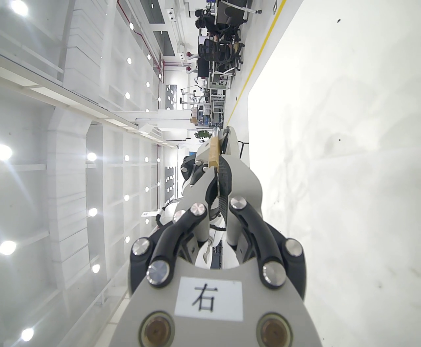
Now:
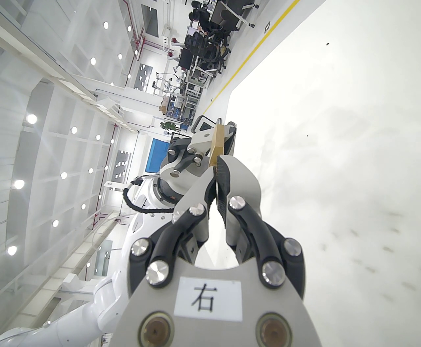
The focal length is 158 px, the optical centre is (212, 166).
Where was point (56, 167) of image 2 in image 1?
[119, 192]
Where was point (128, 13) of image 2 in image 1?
[144, 43]
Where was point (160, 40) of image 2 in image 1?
[178, 58]
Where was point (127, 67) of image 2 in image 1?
[156, 91]
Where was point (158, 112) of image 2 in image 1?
[190, 124]
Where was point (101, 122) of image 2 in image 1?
[146, 146]
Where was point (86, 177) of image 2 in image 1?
[144, 196]
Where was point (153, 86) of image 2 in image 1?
[181, 102]
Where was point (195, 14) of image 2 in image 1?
[201, 22]
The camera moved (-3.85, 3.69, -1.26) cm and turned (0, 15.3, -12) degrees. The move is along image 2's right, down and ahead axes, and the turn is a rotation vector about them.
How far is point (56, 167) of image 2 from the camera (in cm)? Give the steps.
Match in image 1: (119, 192)
Lens distortion: too large to triangulate
Depth by eye ≈ 381.5 cm
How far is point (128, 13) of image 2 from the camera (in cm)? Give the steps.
Match in image 1: (144, 43)
Lens distortion: too large to triangulate
Depth by eye ≈ 508.8 cm
